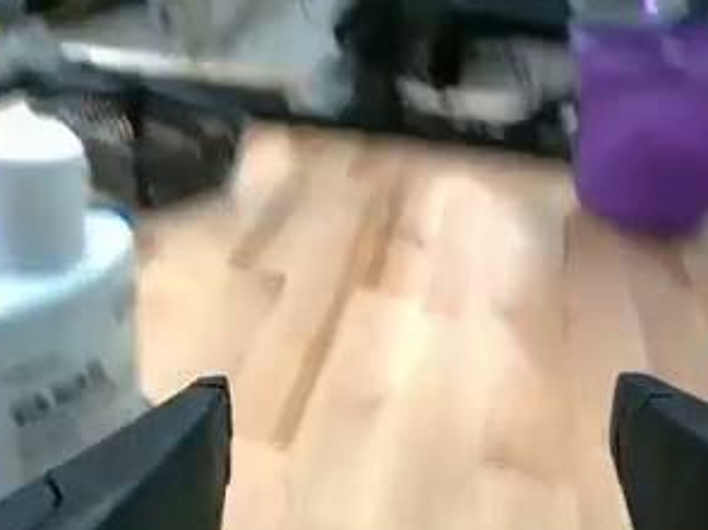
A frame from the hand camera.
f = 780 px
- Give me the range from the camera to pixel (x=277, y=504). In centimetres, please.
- 33.0 cm
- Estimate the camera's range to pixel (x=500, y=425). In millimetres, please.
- 387 mm
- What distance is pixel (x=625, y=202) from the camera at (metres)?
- 0.579 m
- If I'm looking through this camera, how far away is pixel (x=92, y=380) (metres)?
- 0.178 m
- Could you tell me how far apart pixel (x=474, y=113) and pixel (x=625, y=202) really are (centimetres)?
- 22.4 cm
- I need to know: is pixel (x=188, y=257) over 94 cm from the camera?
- No
